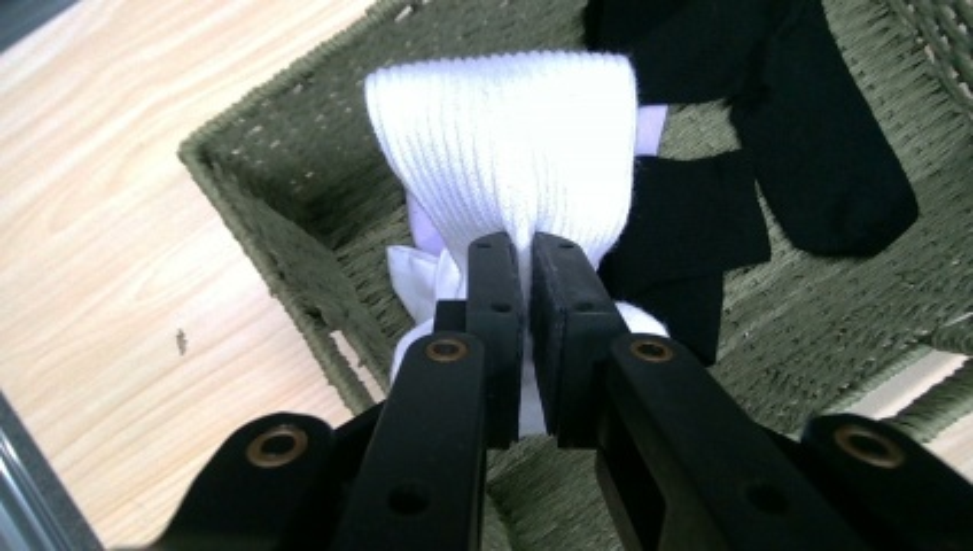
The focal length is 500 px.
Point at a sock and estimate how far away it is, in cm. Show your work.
Location: (836, 189)
Opposite edges: (767, 48), (869, 254)
Size in the image = sqrt((869 - 767)^2 + (254 - 48)^2) = 230 px
Real size: about 13.9 cm
Depth = focal length * real size / size in the image = 500 * 13.9 / 230 = 30.2 cm
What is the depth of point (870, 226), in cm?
29.7
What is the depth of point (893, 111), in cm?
30.8
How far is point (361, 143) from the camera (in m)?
0.285
